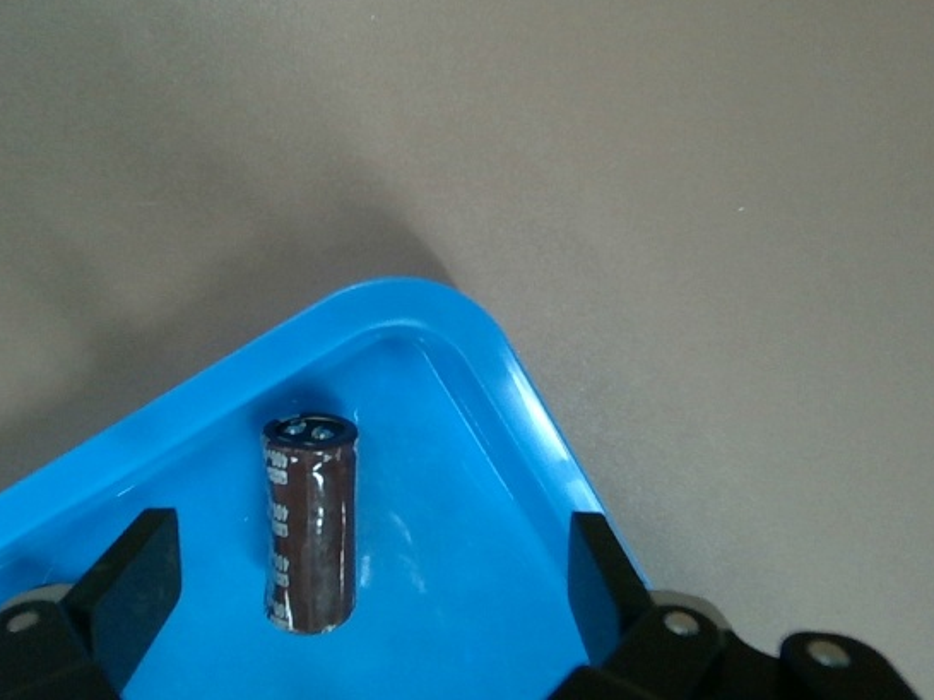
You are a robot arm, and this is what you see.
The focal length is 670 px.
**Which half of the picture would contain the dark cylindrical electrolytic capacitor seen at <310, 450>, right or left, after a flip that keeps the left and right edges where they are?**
left

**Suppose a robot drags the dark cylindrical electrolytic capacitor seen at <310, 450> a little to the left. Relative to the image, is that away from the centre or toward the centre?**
away from the centre

